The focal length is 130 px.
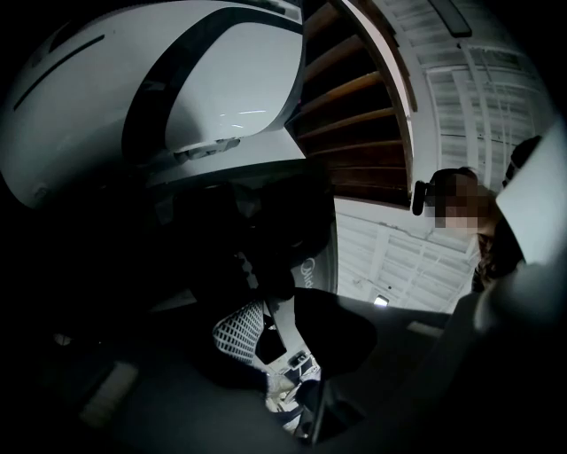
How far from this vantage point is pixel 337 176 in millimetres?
1819

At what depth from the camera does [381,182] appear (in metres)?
1.300

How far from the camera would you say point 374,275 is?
2.031m

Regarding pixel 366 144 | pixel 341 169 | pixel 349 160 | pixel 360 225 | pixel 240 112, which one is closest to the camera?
pixel 240 112

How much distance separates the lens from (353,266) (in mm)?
2419

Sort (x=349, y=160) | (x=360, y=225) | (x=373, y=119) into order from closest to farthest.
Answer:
(x=373, y=119) < (x=349, y=160) < (x=360, y=225)

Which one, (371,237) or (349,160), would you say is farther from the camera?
(371,237)

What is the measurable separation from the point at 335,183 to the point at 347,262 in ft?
5.284

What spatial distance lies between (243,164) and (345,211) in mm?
1582

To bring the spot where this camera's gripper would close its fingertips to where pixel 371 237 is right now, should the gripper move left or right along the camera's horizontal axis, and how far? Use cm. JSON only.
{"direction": "right", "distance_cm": 143.6}

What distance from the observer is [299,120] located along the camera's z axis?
4.582ft

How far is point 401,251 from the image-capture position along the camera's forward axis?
5.025 ft

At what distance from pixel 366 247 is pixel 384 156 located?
5.005ft

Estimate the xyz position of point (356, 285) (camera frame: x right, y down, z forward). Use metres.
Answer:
(1.585, 1.257, 2.466)

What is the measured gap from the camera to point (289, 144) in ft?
5.242

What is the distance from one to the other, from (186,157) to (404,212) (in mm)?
2185

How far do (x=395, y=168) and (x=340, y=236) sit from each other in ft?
5.321

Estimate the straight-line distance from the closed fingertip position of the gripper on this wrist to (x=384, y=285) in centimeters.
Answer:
273.7

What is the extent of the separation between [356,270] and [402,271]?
90.3 cm

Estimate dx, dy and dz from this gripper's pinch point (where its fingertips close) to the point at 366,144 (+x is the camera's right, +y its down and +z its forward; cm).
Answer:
(80.5, -83.1, 92.8)

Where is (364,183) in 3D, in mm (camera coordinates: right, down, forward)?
(1055, -537, 1496)

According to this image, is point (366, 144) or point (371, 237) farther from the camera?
point (371, 237)

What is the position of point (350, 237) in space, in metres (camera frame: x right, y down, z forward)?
(1.267, 0.216, 2.288)

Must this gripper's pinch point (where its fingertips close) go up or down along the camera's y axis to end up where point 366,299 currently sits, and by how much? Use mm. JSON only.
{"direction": "down", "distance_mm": 1489}

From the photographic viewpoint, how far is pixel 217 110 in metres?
0.218

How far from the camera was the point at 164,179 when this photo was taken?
108.7 centimetres

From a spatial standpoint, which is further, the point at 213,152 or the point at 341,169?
the point at 341,169
